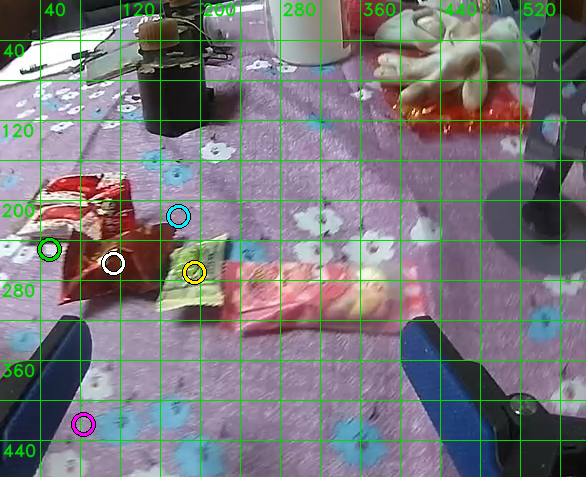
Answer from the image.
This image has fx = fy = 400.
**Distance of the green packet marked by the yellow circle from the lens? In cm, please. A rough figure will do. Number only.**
19

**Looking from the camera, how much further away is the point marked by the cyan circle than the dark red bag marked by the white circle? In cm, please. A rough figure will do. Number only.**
6

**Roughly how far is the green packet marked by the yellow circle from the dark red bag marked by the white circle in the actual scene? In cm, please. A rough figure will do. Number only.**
4

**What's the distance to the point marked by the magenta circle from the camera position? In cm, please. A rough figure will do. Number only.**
16

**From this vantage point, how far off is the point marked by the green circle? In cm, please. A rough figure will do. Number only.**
24

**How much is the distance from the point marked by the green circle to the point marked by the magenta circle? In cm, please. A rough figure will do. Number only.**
13

